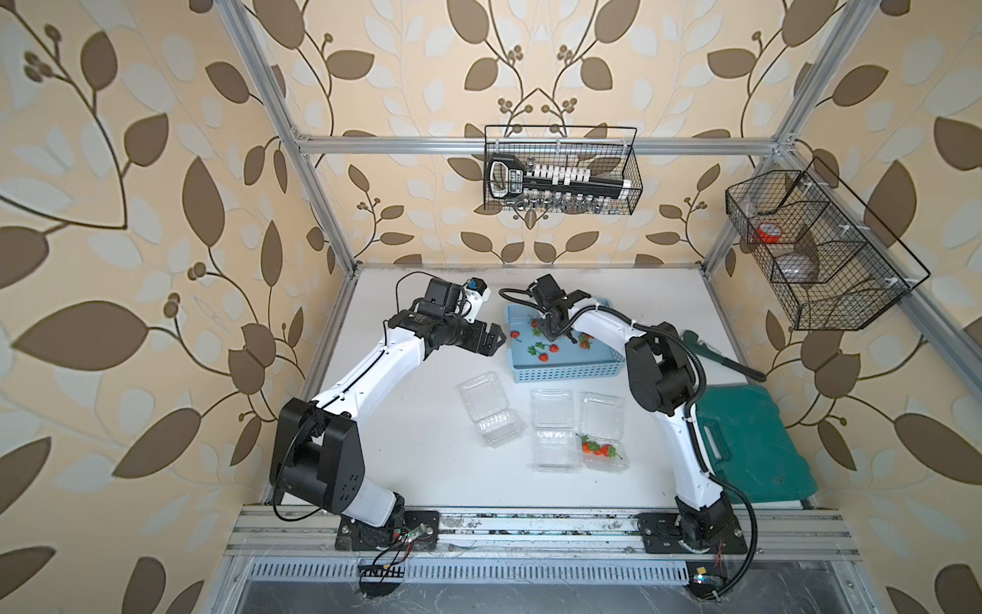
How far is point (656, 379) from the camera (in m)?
0.609
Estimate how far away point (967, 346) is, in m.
0.548
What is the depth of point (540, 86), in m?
0.854
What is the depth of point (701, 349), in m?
1.020
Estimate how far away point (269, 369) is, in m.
0.873
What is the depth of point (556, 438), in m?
0.875
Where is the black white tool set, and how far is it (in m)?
(529, 185), 0.877 m
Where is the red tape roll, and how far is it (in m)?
(766, 233), 0.829 m
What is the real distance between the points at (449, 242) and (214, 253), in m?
0.625
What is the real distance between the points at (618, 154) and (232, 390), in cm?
101.2
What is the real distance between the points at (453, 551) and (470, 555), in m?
0.033
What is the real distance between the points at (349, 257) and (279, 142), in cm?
40.8
